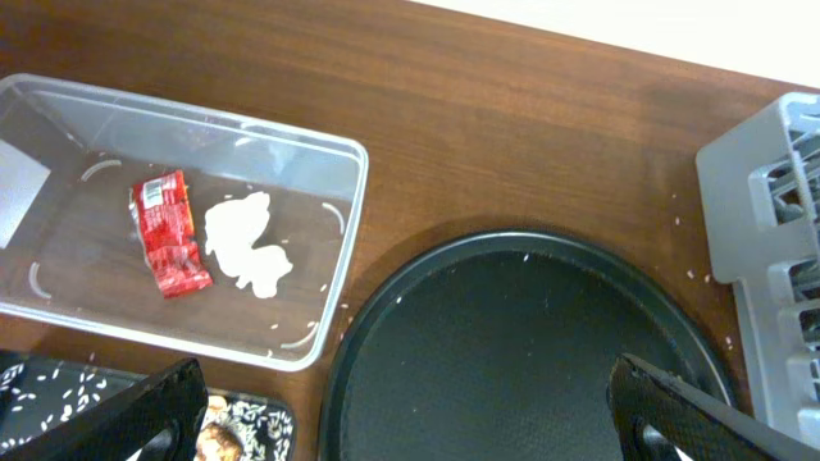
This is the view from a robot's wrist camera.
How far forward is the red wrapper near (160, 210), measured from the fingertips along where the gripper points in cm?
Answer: 28.8 cm
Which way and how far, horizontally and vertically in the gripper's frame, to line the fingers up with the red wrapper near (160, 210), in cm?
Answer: 23.7 cm left; 8.2 cm down
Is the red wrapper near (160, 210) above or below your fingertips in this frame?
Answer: above
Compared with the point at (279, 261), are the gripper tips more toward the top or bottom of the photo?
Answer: bottom
